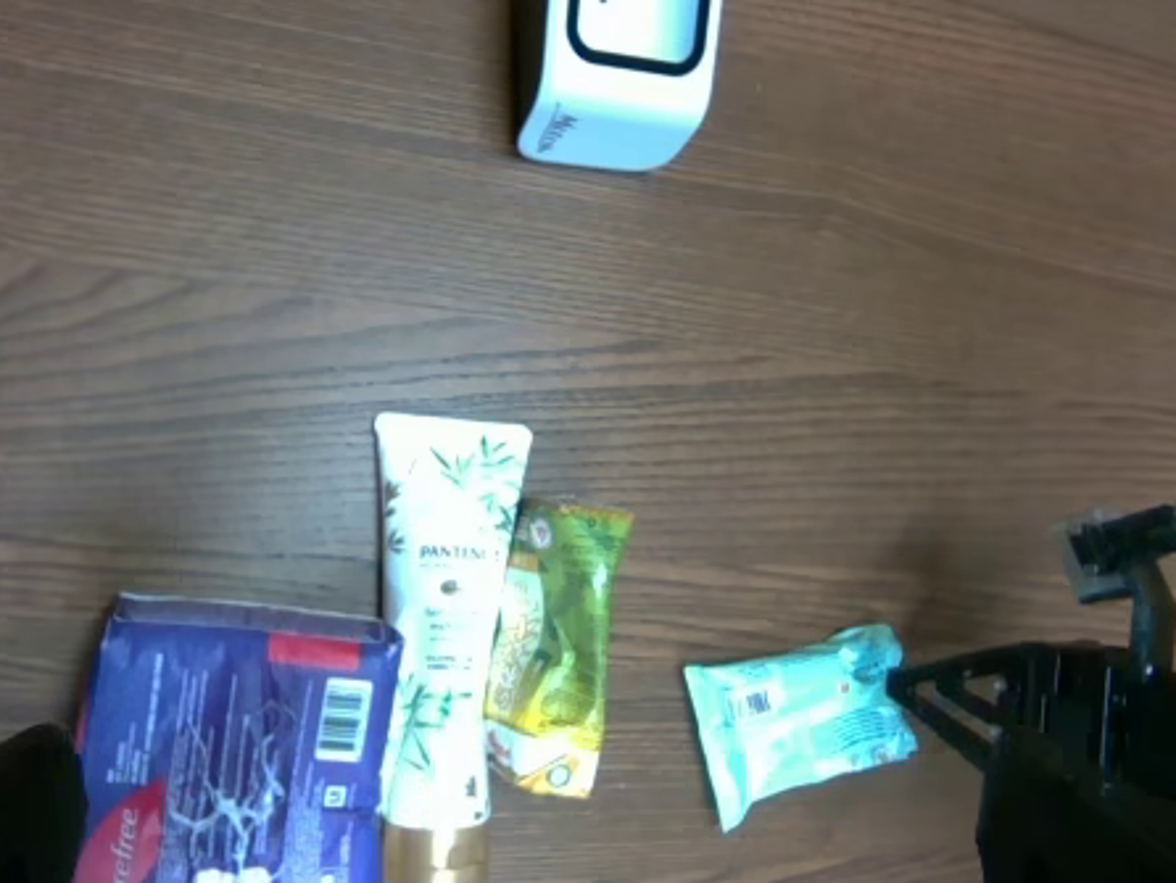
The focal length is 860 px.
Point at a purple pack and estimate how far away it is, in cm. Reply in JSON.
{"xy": [235, 715], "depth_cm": 33.5}
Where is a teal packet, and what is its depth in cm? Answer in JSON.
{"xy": [797, 715], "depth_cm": 46.5}
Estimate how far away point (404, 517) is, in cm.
40.0
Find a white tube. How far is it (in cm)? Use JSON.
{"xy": [452, 459], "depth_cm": 41.2}
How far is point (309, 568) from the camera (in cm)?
40.4
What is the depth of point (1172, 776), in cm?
34.7
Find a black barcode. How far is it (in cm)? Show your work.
Location: (341, 736)
Edges: (337, 760), (350, 677)
Span in the image = sqrt((350 - 337)^2 + (760 - 677)^2) = 84 px
Actual span: about 3.4 cm
Depth = focal length * actual span / span in the image = 860 * 3.4 / 84 = 34.8 cm
